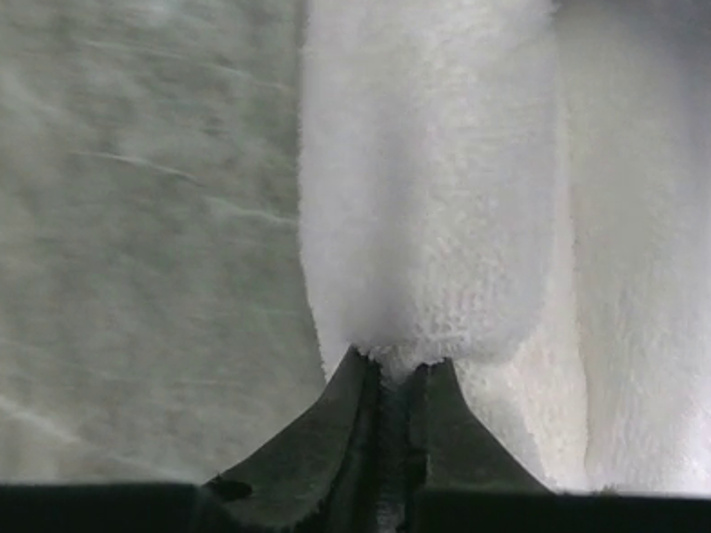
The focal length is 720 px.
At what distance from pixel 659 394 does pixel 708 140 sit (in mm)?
61

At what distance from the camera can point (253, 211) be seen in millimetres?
163

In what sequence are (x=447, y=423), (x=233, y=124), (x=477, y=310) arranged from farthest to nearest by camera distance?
(x=233, y=124)
(x=477, y=310)
(x=447, y=423)

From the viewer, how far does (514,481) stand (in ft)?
0.255

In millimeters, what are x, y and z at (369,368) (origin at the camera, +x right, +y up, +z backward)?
(3, -18, -127)

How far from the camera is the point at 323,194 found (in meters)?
0.152

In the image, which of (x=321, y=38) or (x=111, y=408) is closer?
(x=321, y=38)

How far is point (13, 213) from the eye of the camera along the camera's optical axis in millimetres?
163

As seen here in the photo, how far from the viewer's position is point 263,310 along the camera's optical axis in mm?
170

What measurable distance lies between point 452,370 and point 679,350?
2.83 inches

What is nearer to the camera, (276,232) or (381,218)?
(381,218)

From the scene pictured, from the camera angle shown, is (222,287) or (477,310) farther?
(222,287)

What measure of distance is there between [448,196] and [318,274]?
1.40 inches

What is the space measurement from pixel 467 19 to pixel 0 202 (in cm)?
10.7

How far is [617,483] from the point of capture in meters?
0.170

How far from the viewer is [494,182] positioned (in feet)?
0.463

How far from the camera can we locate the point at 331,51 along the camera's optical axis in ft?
0.480

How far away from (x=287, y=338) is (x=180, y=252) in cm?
3.1

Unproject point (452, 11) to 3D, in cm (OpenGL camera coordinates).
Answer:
(1.9, 4.9, -13.6)

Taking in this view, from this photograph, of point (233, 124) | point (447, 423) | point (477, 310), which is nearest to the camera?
point (447, 423)

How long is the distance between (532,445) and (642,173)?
0.217 ft

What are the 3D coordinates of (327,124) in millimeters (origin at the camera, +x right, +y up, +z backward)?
(-6, 30, -150)

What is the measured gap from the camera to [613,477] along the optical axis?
170 millimetres
